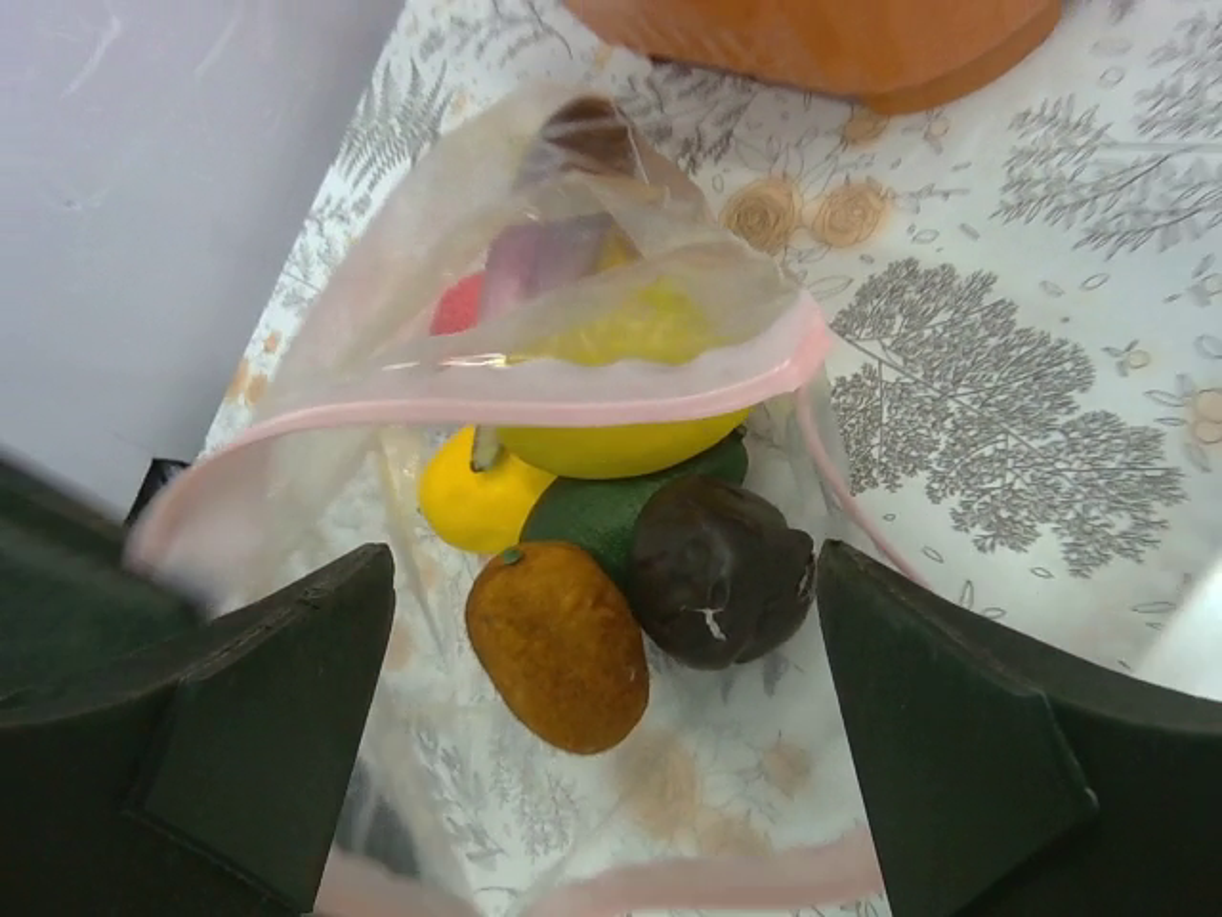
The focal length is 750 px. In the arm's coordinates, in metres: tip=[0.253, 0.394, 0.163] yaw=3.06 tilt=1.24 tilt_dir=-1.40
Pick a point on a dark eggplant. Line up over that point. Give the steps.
Dark eggplant: at (722, 572)
Going straight down, the gripper lands at: (788, 602)
Offset right in the picture ≈ -0.011 m
Offset up in the picture ≈ 0.007 m
Picture right, in the arm's axes = (cos(yaw), sin(yaw)) = (cos(3.06), sin(3.06)) = (-0.997, 0.082)
Picture up, in the arm's axes = (-sin(yaw), cos(yaw)) = (-0.082, -0.997)
Move = offset right × picture right + offset up × picture up = -0.011 × (-0.997, 0.082) + 0.007 × (-0.082, -0.997) = (0.010, -0.008) m
Target = tip + move = (0.253, 0.394) + (0.010, -0.008) = (0.263, 0.386) m
Length of the move = √(0.010² + (-0.008)²) = 0.013 m
Lined up before moving (within 0.02 m)? 0.013 < 0.02, so yes
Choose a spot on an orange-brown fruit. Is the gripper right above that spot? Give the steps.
Orange-brown fruit: at (558, 640)
Going straight down, the gripper lands at: (788, 602)
Offset right in the picture ≈ -0.053 m
Offset up in the picture ≈ -0.011 m
Picture right, in the arm's axes = (cos(yaw), sin(yaw)) = (cos(3.06), sin(3.06)) = (-0.997, 0.082)
Picture up, in the arm's axes = (-sin(yaw), cos(yaw)) = (-0.082, -0.997)
Move = offset right × picture right + offset up × picture up = -0.053 × (-0.997, 0.082) + (-0.011) × (-0.082, -0.997) = (0.054, 0.007) m
Target = tip + move = (0.253, 0.394) + (0.054, 0.007) = (0.307, 0.401) m
Length of the move = √(0.054² + 0.007²) = 0.054 m
Lined up (within 0.02 m)? 0.054 ≥ 0.02, so no
